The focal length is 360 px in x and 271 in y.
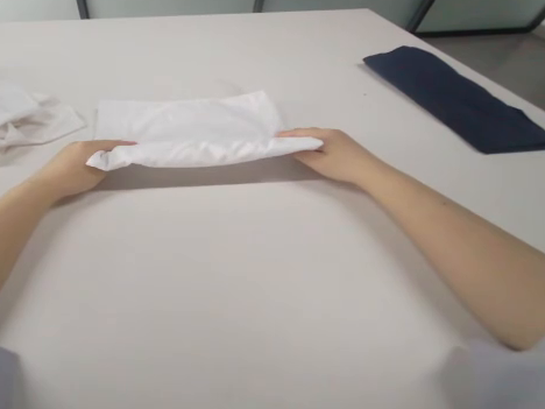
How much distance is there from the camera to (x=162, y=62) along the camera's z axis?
2.140ft

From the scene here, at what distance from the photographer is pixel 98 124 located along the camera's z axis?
1.600ft

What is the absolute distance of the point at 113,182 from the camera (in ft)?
1.42

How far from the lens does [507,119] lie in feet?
2.16

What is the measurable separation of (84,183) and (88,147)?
0.186 feet

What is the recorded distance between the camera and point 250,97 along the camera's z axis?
21.92 inches

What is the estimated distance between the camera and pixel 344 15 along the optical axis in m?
0.90

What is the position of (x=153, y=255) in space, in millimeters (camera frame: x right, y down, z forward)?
(-120, 71, 385)

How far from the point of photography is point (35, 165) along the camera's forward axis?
1.427ft

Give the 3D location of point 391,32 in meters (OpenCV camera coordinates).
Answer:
(0.287, -0.530, 0.862)

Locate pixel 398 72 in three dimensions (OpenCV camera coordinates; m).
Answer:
(0.231, -0.319, 0.704)

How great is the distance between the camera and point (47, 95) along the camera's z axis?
48.9cm

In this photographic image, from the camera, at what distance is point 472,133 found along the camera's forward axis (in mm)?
634
